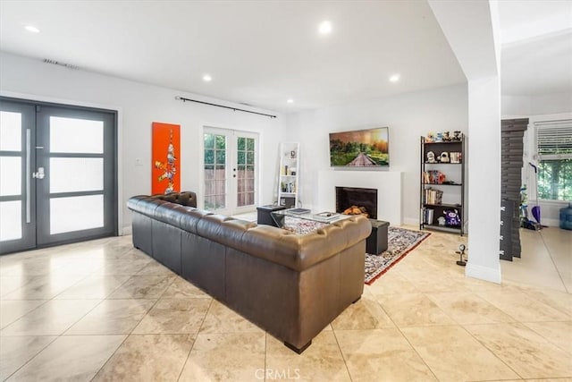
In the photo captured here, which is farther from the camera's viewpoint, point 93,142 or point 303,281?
point 93,142

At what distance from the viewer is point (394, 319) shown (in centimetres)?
206

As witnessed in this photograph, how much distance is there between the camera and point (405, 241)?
162 inches

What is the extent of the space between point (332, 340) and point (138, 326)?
1407mm

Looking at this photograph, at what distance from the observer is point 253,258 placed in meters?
1.86

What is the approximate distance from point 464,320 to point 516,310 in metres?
0.53

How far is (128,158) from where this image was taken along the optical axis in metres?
4.55

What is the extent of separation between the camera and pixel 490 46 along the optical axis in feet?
7.08

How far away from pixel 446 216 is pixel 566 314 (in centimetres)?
279

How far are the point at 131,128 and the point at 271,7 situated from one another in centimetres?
331

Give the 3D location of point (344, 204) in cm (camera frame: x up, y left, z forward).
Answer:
(-31, -134, 618)

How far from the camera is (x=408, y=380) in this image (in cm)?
146

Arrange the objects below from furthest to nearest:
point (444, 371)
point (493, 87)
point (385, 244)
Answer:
point (385, 244), point (493, 87), point (444, 371)

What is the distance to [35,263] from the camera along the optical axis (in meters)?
3.26

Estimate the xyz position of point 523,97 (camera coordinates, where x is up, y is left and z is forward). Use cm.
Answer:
(183, -467, 530)

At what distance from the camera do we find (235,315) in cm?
212

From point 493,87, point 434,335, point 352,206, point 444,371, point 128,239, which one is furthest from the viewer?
point 352,206

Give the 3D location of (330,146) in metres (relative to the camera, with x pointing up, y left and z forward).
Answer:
(1.05, -1.04, 6.34)

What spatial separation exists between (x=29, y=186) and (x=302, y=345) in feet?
14.1

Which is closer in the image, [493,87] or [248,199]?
[493,87]

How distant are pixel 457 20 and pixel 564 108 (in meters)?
5.15

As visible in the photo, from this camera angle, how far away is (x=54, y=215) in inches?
156

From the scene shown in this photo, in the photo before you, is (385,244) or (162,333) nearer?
(162,333)
